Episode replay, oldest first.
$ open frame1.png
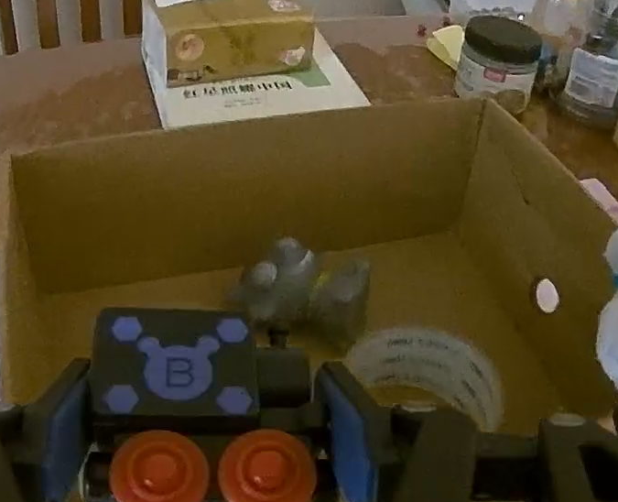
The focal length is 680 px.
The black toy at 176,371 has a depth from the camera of 131 millimeters.
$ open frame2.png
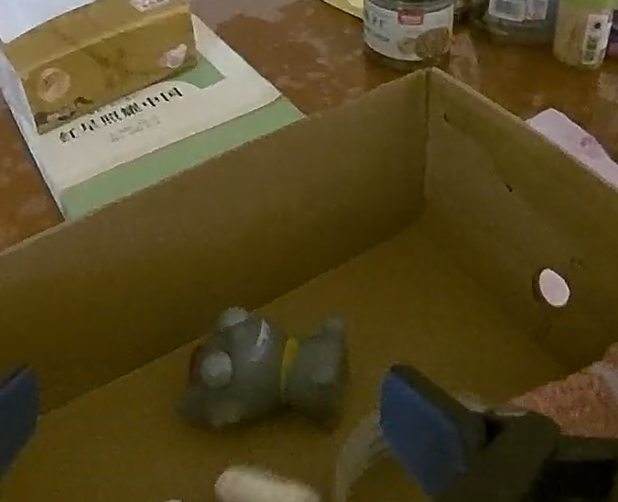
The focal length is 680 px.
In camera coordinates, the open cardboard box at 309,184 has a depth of 315 millimeters.
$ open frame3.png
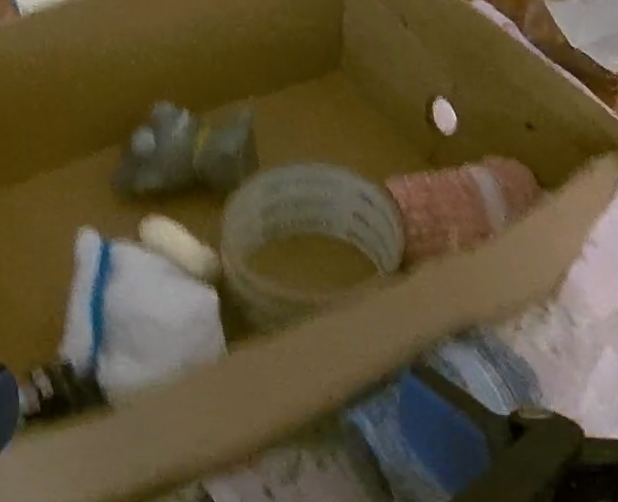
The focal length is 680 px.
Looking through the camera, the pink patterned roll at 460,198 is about 315 millimeters away.
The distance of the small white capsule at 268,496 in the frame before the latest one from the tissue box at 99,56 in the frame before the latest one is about 308 millimeters.
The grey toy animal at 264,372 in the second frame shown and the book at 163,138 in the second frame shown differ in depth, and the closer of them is the grey toy animal.
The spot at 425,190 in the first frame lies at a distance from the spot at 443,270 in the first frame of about 53 millimeters.
